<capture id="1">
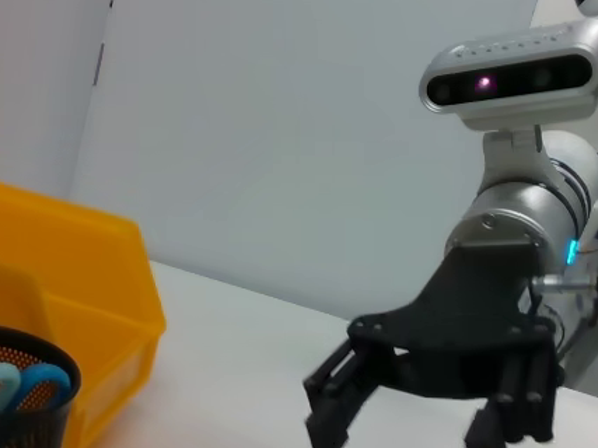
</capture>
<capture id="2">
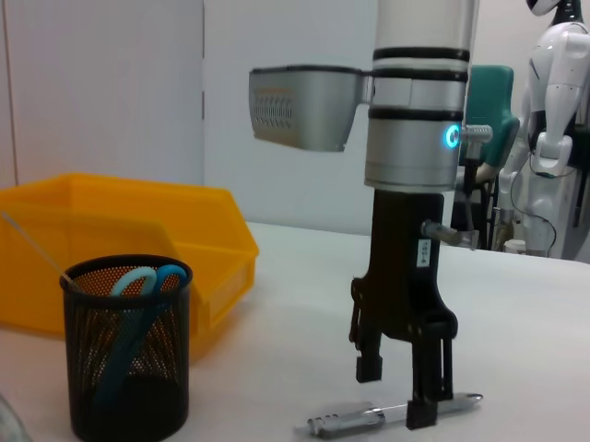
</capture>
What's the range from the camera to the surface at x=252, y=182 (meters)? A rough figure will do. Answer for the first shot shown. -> 0.85 m
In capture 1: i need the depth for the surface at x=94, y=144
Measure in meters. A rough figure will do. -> 0.87 m
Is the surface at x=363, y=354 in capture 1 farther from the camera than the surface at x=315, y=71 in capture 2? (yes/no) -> yes
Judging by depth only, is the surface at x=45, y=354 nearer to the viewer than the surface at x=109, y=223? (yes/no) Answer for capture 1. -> yes
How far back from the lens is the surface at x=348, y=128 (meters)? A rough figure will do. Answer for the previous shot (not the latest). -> 0.83 m
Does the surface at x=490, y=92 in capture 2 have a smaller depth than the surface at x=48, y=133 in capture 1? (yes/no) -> no
